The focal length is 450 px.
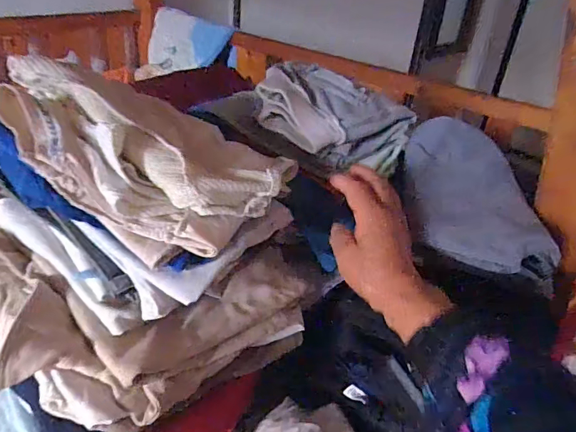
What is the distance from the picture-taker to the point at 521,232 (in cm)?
48.2

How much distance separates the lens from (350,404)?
1.715ft

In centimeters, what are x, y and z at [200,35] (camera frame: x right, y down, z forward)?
(-29.0, -59.6, 149.6)

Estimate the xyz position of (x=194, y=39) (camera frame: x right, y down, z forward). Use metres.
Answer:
(-0.312, -0.590, 1.512)

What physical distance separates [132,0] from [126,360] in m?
1.532

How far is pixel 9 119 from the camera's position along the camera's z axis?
13.25 inches

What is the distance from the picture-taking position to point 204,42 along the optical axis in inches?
58.62

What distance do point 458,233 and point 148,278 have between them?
12.66 inches

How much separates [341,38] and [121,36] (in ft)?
2.963

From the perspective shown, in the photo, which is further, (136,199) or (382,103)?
(382,103)

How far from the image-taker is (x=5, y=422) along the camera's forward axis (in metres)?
0.419

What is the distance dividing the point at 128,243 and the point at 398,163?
364 mm

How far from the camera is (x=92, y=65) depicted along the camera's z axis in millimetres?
1577

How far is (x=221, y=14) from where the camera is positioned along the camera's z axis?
2037 millimetres

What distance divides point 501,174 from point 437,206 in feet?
0.366

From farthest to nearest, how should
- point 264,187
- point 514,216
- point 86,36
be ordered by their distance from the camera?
point 86,36
point 514,216
point 264,187

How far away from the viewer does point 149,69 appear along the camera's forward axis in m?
1.682

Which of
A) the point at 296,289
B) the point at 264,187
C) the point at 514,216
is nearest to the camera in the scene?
the point at 264,187

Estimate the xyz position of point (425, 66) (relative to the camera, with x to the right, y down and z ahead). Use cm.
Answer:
(46.4, -50.7, 153.2)

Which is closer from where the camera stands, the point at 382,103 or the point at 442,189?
the point at 442,189

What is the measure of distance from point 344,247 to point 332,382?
0.693ft

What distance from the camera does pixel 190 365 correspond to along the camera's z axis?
35.9 cm

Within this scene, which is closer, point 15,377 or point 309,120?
point 15,377
